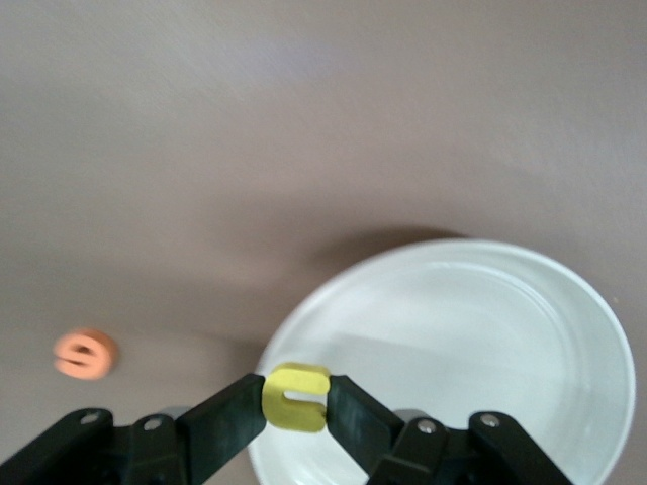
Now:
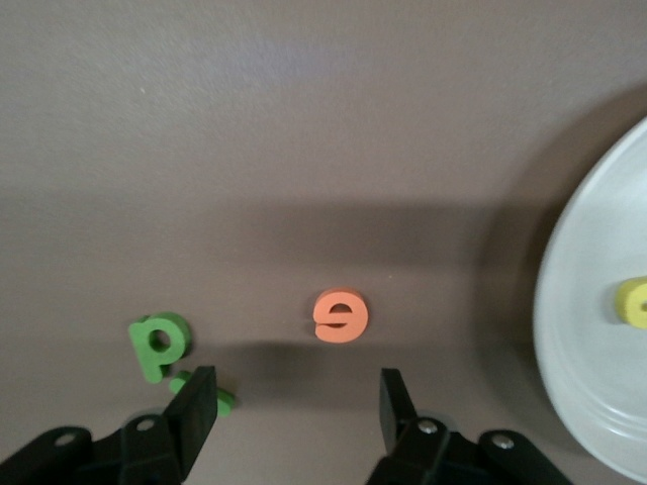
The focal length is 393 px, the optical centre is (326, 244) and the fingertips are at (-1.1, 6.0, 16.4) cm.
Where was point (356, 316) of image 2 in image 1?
[95, 357]
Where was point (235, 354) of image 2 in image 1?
out of view
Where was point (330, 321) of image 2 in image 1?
[69, 358]
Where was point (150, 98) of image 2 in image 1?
out of view
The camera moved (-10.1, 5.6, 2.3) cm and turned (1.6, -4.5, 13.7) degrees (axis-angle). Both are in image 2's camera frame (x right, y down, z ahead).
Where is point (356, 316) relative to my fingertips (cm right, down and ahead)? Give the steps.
Match in image 1: (95, 357)
Lens distortion: small
With the camera's turn undone = (95, 357) rotated by (-1.6, 4.5, -13.7) degrees = (165, 411)
Disparity in x = 165 - 356 = -191 px
Pixels from centre = 165 - 326 = -161 px
Depth = (focal length · move right - pixels from centre · move ahead) / disparity = (393 · (-10.1) - (-161) · 2.3) / (-191) = (-3969.3 - (-370.3)) / (-191) = -3599 / (-191) = 18.8 cm
Right of the camera = (x - centre x) · depth / focal length = (356 - 326) · 18.8 / 393 = 1.4 cm
Down from the camera = (y - centre y) · depth / focal length = (316 - 244) · 18.8 / 393 = 3.4 cm
From the fingertips = (right, down, depth) - fingertips = (1.4, 3.4, 18.8) - (-1.1, 6.0, 16.4) = (2.5, -2.6, 2.4) cm
Between the fingers? no
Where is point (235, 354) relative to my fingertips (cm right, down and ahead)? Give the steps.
Match in image 1: out of view, so can't triangulate
Depth ≈ 19.1 cm
Right of the camera = (x - centre x) · depth / focal length = (235 - 326) · 19.1 / 393 = -4.4 cm
Down from the camera = (y - centre y) · depth / focal length = (354 - 244) · 19.1 / 393 = 5.3 cm
From the fingertips = (right, down, depth) - fingertips = (-4.4, 5.3, 19.1) - (-1.1, 6.0, 16.4) = (-3.3, -0.7, 2.7) cm
Between the fingers? no
